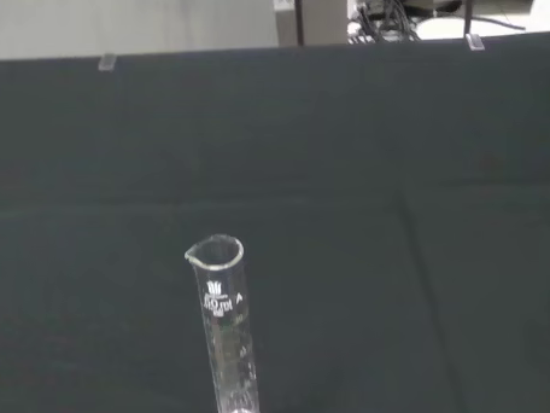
Question: The spot at (267, 33) is less than 300 cm from camera, true? True or false?
Answer: true

Question: Please compare the spot at (105, 342) and the spot at (473, 157) and say which is nearer to the camera.
Answer: spot at (105, 342)

Question: Estimate the camera's range to the spot at (85, 383). Give it in centimeters. Digits only.
Answer: 57.3

Question: the spot at (302, 135) or the spot at (514, 283) nearer to camera
Answer: spot at (514, 283)

Question: What is the depth value of the spot at (501, 320)? Give it in centimeters. Digits only.
Answer: 59.8

Question: how far the spot at (105, 342) from the spot at (267, 33)
Give it in centimeters. Digits only.
Answer: 157.1

Question: What's the straight distance from the spot at (302, 135) over to the spot at (473, 157)? Give it in centimeters. Digits only.
Answer: 19.1

